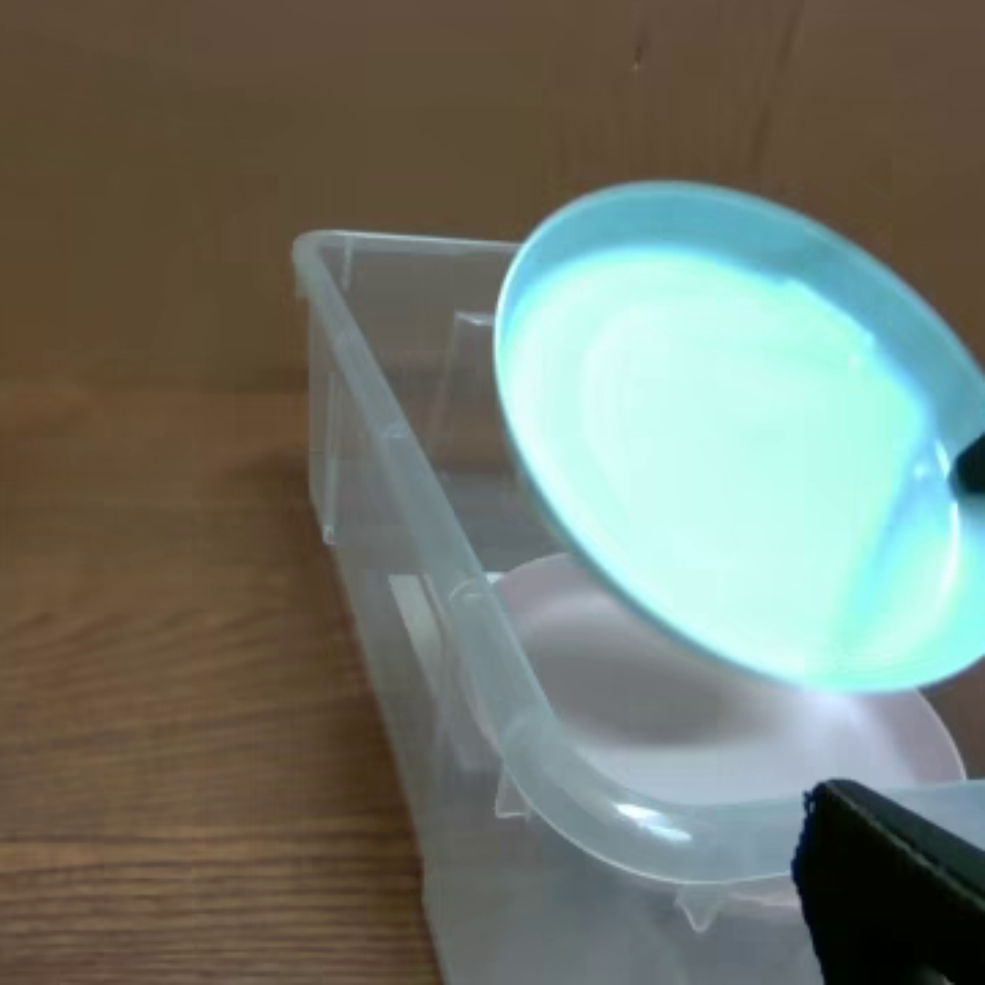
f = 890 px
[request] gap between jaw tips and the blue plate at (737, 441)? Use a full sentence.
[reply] The blue plate is located 0.244 m from the end effector's fingertips.
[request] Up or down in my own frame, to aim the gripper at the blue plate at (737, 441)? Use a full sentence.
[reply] To aim directly at the blue plate at (737, 441), the end effector must shift, in its own frame, down.
